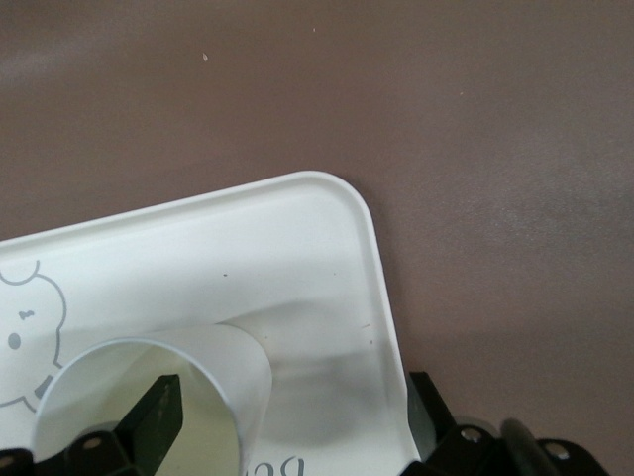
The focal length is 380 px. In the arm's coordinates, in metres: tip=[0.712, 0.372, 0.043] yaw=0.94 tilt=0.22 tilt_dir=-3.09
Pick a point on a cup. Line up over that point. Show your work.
Cup: at (213, 359)
Going straight down, the gripper lands at: (310, 355)
Offset right in the image: about -0.026 m
Offset up in the image: about 0.014 m
Image right, in the arm's axes = (cos(yaw), sin(yaw)) = (cos(0.94), sin(0.94)) = (0.590, 0.808)
Image up, in the arm's axes = (-sin(yaw), cos(yaw)) = (-0.808, 0.590)
Move = offset right * image right + offset up * image up = -0.026 * (0.590, 0.808) + 0.014 * (-0.808, 0.590) = (-0.027, -0.013) m
Goal = tip + move = (0.712, 0.372) + (-0.027, -0.013) = (0.685, 0.359) m
Distance to move = sqrt((-0.027)^2 + (-0.013)^2) = 0.030 m
Already lined up (within 0.02 m)? 0.030 >= 0.02, so no
